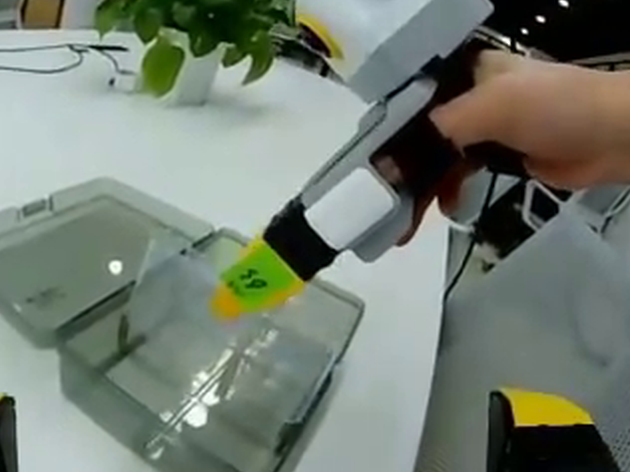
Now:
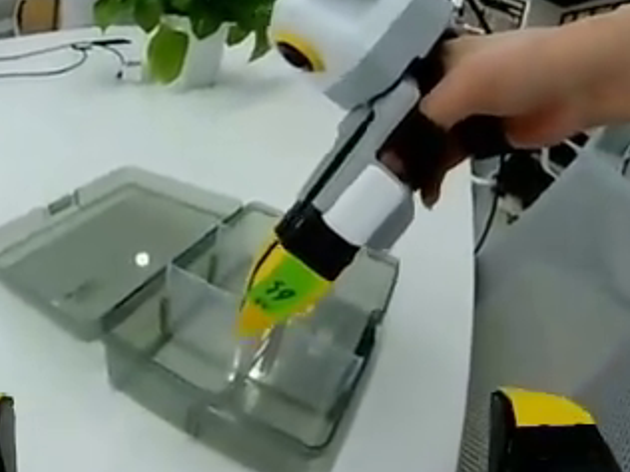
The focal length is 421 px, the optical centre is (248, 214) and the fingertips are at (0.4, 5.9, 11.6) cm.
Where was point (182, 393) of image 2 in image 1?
[131, 412]
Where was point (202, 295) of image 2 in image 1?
[163, 316]
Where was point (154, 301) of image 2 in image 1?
[115, 317]
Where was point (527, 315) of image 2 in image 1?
[490, 365]
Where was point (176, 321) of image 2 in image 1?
[134, 339]
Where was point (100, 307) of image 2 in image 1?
[60, 317]
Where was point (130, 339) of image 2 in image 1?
[85, 354]
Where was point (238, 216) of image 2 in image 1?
[208, 240]
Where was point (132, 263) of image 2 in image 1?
[105, 270]
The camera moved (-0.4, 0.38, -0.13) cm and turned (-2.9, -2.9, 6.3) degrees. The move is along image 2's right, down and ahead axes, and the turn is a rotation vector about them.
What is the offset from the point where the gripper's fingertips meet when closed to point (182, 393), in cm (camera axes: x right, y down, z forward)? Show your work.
In image 1: (131, 412)
Lens distortion: too large to triangulate
Depth: about 16.6 cm
Right of the camera: about -2.8 cm
Down from the camera: about 7.6 cm
Offset = (right, down, depth) - fingertips = (-2.8, 7.6, 16.6) - (0.4, 5.9, 11.6) = (-3.2, 1.7, 5.0) cm
Would the fingertips close on that exact spot? no
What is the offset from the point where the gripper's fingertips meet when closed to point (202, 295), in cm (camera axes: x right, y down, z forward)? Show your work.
In image 1: (163, 316)
Lens distortion: small
Without the rotation = (163, 316) rotated by (2.9, 2.9, -6.3) degrees = (196, 300)
Disparity in x = 196 - 202 = -6 px, too small to triangulate
Depth: about 21.5 cm
Right of the camera = (x - centre x) * depth / focal length = (202 - 248) * 21.5 / 421 = -2.3 cm
Down from the camera = (y - centre y) * depth / focal length = (295 - 214) * 21.5 / 421 = 4.1 cm
Offset = (right, down, depth) - fingertips = (-2.3, 4.1, 21.5) - (0.4, 5.9, 11.6) = (-2.7, -1.8, 9.9) cm
Would the fingertips close on that exact spot? no
